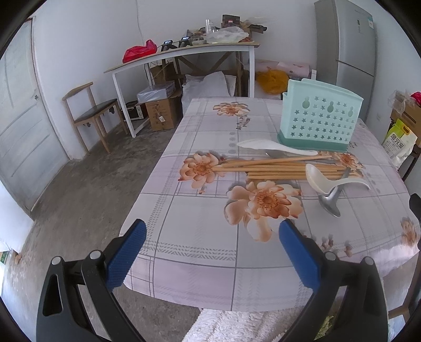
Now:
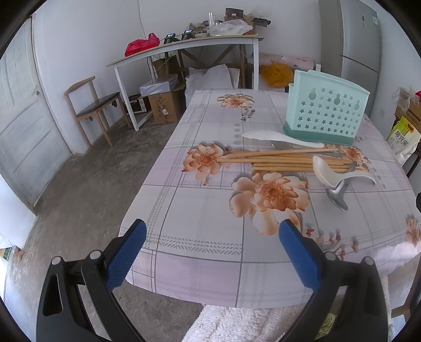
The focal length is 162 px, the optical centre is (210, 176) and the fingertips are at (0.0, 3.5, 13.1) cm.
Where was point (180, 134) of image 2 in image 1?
[177, 143]
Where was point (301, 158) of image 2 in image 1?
[294, 166]
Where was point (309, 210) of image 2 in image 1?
[302, 217]
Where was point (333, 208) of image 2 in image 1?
[325, 214]
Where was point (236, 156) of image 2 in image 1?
[231, 166]
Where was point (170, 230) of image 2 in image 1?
[168, 237]
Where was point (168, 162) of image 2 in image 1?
[165, 171]
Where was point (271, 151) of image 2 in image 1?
[265, 160]
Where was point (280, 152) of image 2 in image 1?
[274, 160]
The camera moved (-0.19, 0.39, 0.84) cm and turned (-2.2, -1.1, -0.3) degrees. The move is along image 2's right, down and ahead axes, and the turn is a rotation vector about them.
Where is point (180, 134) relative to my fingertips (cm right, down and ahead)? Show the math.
In image 1: (177, 143)
Lens distortion: small
Corrected for the turn = (177, 143) rotated by (2.2, 1.1, 0.3) degrees = (180, 136)
Disparity in y = 136 - 134 = 2 px, too small to triangulate
Depth: about 34.2 cm
Right of the camera: about -6.6 cm
Down from the camera: about -9.3 cm
Offset = (right, down, depth) - fingertips = (-6.6, -9.3, 34.2) - (0.0, 3.5, 13.1) = (-6.6, -12.8, 21.1) cm
Between the fingers? no
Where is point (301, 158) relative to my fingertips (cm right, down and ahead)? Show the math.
In image 1: (294, 166)
Lens distortion: too large to triangulate
Depth: about 24.8 cm
Right of the camera: about 15.6 cm
Down from the camera: about -3.2 cm
Offset = (right, down, depth) - fingertips = (15.6, -3.2, 24.8) - (0.0, 3.5, 13.1) = (15.6, -6.7, 11.7) cm
Between the fingers? no
